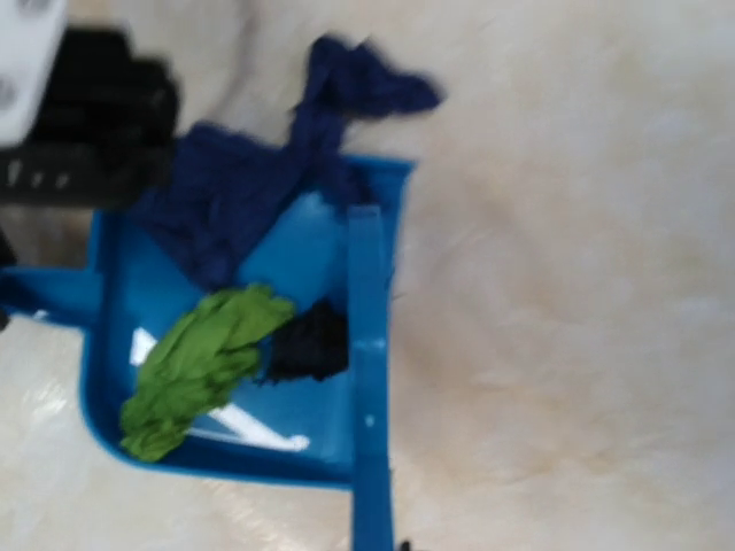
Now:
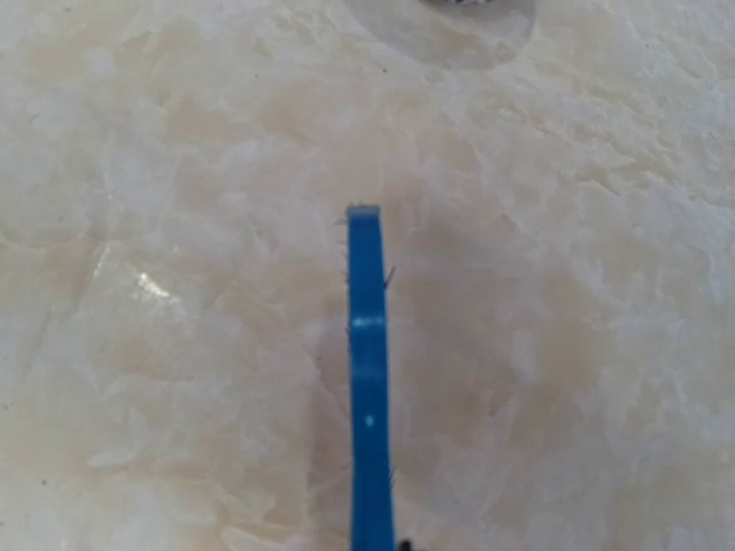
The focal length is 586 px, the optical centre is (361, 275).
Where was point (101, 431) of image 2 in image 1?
[484, 357]
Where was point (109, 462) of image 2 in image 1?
[483, 385]
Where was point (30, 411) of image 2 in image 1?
[426, 326]
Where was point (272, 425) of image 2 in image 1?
[616, 383]
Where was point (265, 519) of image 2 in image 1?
[587, 458]
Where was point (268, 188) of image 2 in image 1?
[664, 171]
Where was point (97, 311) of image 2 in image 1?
[504, 249]
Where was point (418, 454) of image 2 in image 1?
[707, 433]
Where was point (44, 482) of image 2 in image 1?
[423, 391]
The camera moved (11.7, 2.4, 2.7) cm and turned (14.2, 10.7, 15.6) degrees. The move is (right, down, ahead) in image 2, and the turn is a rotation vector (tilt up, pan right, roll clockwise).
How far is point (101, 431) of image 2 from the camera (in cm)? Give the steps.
Same point in image 1: (484, 357)
Lens distortion: too large to triangulate
Depth: about 20.0 cm
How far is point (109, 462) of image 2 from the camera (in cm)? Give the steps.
Same point in image 1: (483, 385)
Lens distortion: too large to triangulate
Depth: about 19.8 cm
